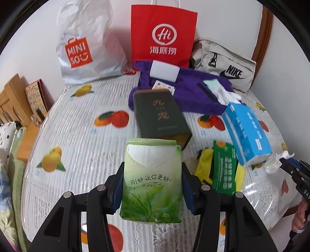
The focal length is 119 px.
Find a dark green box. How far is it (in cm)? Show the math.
Position in the image: (161, 118)
Opposite edges: (135, 119), (184, 118)
Span in the image = √((184 − 135)² + (119 − 118)²) = 49 px
Real span ≈ 8.1 cm
Distance = focal length × real span ÷ span in the image = 119 × 8.1 ÷ 49 = 19.7 cm
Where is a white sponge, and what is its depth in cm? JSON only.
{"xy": [164, 73], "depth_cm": 32.1}
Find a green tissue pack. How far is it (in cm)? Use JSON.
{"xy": [152, 184], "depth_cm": 9.1}
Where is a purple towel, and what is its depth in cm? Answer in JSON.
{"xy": [194, 91], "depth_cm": 34.8}
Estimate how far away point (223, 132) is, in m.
0.27
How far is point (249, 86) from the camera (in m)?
0.41
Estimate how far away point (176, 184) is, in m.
0.09
